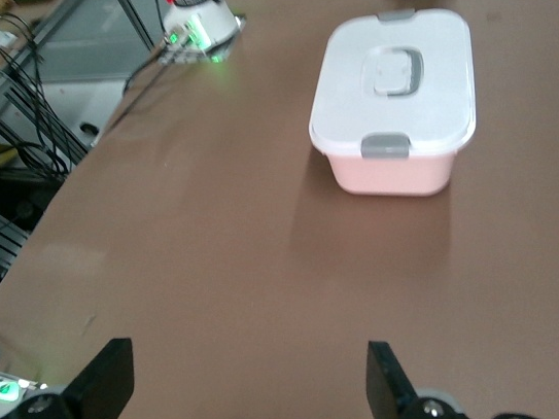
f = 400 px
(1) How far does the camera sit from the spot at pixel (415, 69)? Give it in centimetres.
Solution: 63.8 cm.
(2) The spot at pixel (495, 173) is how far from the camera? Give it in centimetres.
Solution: 65.9 cm.
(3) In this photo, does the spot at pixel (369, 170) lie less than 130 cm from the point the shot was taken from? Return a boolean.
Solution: True
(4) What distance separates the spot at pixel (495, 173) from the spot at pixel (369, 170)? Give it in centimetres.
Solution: 22.0 cm.
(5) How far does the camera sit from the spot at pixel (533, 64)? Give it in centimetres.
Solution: 77.1 cm.
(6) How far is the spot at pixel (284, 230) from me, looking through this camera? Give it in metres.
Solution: 0.702 m.
